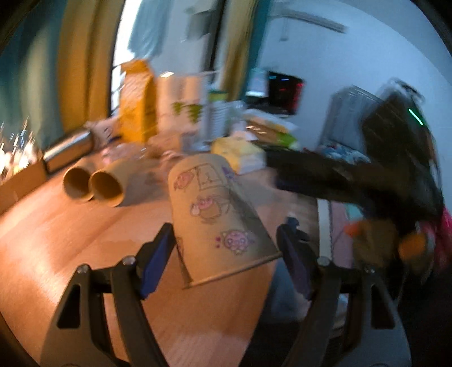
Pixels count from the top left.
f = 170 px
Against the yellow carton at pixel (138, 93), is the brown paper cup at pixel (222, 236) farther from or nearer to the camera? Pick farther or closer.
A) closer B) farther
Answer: A) closer
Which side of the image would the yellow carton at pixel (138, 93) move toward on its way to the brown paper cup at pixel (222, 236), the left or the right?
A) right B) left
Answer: A) right
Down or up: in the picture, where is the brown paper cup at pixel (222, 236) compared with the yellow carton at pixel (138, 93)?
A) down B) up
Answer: A) down
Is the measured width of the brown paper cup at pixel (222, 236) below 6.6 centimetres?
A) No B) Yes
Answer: B) Yes
